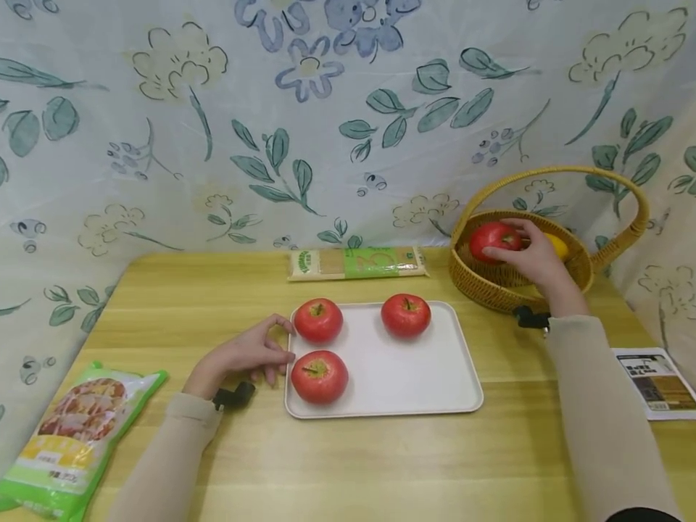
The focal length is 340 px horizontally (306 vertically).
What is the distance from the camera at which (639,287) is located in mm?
629

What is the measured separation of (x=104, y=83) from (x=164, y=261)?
39.7 centimetres

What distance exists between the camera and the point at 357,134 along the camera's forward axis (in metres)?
0.55

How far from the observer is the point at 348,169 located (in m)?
0.60

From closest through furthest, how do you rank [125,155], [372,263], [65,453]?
[65,453]
[125,155]
[372,263]

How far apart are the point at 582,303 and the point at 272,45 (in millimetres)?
567

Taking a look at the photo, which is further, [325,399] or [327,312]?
[327,312]

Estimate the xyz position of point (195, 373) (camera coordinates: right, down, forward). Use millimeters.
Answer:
(-211, 174, 467)

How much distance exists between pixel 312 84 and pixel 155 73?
8.39 inches

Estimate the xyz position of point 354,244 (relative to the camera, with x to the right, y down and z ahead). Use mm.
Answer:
(14, -41, 751)

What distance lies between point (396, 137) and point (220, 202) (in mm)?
348

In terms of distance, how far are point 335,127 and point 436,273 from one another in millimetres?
372

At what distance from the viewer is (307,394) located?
48.4cm

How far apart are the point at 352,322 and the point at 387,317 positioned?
2.96 inches

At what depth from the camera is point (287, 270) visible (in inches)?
27.78

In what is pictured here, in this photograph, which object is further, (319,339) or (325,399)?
(319,339)

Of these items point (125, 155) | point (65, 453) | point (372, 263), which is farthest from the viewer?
point (372, 263)

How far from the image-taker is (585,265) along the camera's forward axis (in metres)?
0.64

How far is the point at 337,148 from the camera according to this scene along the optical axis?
56.8 centimetres

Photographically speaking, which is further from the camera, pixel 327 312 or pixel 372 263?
pixel 372 263

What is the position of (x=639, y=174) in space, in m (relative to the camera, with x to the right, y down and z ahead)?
(0.523, -0.173, 0.629)

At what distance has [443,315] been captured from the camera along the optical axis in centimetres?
62.5

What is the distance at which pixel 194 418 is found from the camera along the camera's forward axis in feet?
1.43
